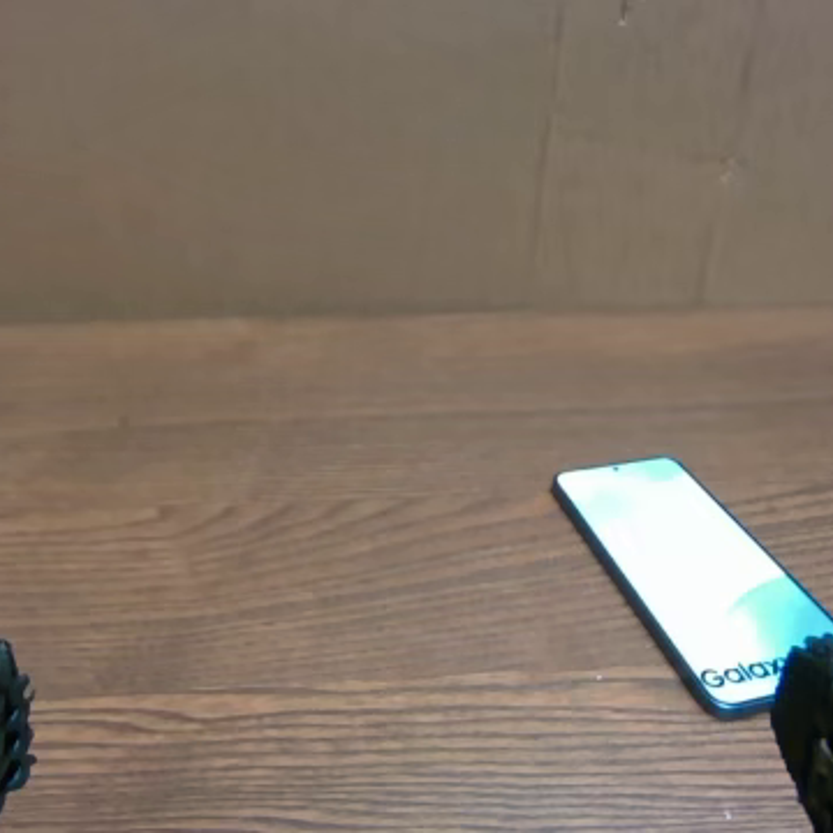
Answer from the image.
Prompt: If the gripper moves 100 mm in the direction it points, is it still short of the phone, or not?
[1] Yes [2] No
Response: 1

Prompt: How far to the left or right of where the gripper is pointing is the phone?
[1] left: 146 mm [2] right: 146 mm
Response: 2

